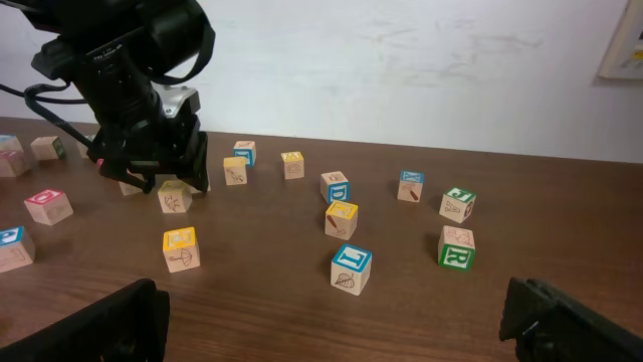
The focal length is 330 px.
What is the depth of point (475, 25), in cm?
50.0
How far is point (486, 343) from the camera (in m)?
0.267
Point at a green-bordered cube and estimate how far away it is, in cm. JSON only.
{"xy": [456, 245], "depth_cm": 33.2}
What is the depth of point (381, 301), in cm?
30.3
